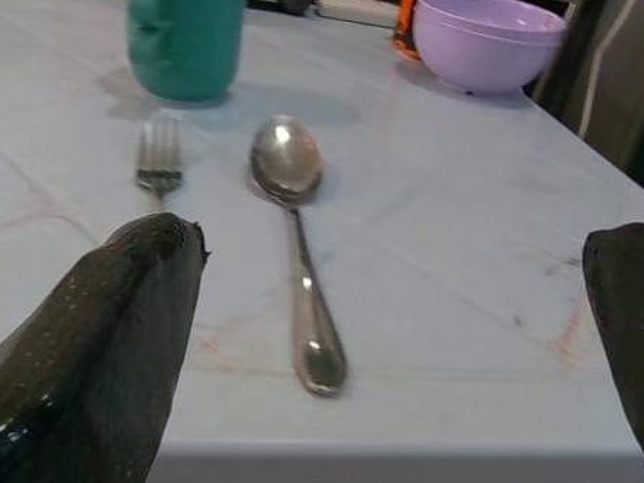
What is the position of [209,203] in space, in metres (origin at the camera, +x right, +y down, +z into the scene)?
(-0.055, -0.019, 0.288)

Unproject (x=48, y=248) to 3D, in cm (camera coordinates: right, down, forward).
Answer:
(-11.0, 0.2, 23.9)

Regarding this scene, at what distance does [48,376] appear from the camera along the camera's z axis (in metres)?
0.06

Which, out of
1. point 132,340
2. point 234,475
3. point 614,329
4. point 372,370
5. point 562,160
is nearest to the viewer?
point 132,340

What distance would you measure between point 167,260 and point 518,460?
152mm

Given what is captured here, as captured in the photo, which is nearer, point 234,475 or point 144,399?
point 144,399

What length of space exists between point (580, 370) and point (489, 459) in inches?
2.52

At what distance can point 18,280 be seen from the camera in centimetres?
22.0

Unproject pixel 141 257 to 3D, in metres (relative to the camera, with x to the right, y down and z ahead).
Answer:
(-0.024, 0.002, 0.078)

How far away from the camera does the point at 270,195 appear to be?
1.002ft

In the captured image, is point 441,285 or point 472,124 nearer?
point 441,285

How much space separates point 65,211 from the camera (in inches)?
10.38

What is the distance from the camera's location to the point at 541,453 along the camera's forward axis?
0.19 meters

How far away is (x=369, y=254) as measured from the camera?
27.4 centimetres

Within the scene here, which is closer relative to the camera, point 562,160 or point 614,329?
point 614,329

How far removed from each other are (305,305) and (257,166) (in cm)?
10.3

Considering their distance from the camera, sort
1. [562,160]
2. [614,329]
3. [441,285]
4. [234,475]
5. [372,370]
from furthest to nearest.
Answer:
[562,160] → [441,285] → [372,370] → [234,475] → [614,329]

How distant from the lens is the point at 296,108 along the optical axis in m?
0.43

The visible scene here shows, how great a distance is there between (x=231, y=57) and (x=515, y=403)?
28.6cm

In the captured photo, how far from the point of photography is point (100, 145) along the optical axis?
322 millimetres

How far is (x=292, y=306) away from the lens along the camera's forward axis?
9.15 inches

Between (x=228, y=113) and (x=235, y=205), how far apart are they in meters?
0.12

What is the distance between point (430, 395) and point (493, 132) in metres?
0.32
